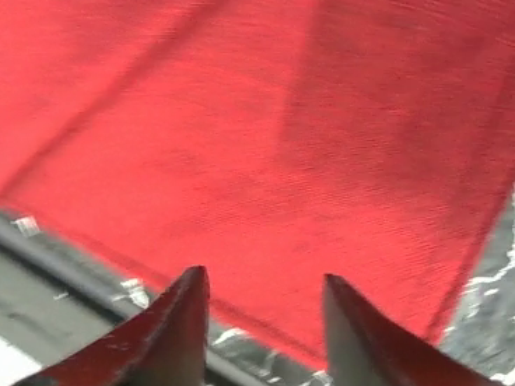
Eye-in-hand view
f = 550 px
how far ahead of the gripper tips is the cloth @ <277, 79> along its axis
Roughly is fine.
Roughly 0.06 m
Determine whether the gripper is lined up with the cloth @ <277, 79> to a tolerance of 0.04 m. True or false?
True
